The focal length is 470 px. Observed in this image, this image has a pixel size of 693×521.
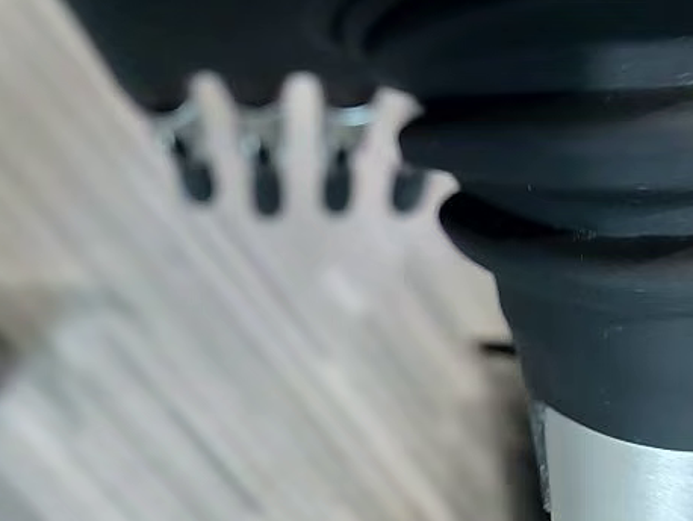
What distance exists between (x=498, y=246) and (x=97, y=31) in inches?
3.32

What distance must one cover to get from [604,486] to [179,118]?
131 mm

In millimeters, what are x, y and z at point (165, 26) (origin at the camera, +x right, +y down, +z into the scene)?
(-33, -43, 89)

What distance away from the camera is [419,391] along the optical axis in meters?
0.621

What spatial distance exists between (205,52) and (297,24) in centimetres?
2.0

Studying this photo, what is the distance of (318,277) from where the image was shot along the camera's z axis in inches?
21.75

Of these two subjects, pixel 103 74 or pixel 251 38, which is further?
pixel 103 74

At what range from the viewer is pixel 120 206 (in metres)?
0.417

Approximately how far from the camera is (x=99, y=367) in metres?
0.366

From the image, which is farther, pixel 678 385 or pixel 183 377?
pixel 183 377

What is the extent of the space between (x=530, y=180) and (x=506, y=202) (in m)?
0.012

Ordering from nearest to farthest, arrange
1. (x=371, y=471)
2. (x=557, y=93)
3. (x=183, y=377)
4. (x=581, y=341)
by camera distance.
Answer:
(x=557, y=93) < (x=581, y=341) < (x=183, y=377) < (x=371, y=471)

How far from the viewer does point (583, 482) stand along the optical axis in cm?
10.7

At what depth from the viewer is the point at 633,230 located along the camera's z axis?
0.073m

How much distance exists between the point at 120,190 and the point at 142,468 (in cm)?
24.2

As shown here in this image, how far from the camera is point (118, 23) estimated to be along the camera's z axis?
0.088 meters

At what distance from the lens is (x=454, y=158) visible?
0.082m

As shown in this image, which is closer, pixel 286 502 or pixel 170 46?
pixel 170 46

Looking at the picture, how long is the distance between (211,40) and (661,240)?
8.5cm

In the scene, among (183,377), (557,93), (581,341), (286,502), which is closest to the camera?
(557,93)

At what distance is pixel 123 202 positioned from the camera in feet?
1.377

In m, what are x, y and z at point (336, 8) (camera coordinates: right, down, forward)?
(-0.002, -0.040, 0.079)

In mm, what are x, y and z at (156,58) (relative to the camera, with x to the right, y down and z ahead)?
(-38, -41, 97)
